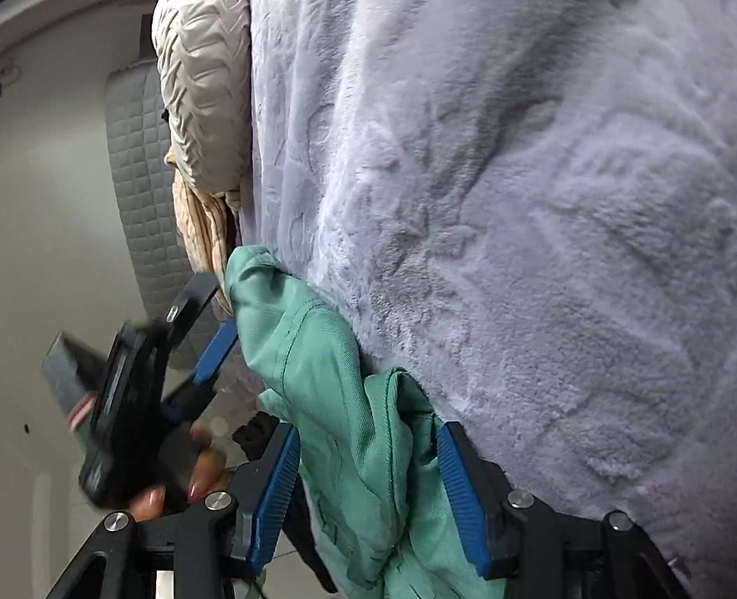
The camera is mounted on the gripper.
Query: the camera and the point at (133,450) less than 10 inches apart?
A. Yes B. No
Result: A
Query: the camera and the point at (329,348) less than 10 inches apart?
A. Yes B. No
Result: A
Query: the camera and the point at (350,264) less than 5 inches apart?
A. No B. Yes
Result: A
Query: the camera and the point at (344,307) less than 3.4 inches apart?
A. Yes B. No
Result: B
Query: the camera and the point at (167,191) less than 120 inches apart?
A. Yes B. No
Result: A
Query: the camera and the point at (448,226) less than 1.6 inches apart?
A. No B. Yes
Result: A
